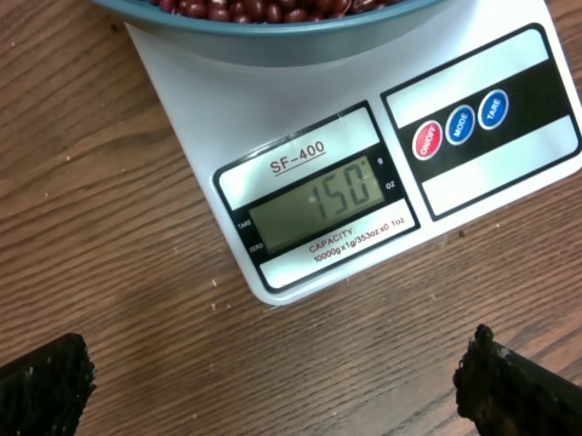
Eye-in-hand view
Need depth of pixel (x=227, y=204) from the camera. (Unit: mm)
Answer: 158
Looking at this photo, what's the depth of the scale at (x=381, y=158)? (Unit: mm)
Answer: 158
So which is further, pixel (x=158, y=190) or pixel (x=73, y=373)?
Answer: pixel (x=158, y=190)
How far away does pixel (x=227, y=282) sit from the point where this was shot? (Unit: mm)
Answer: 177
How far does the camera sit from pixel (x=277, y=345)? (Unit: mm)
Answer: 177
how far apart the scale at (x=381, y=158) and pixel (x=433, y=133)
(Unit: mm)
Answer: 23
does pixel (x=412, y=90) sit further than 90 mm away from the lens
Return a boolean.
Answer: True
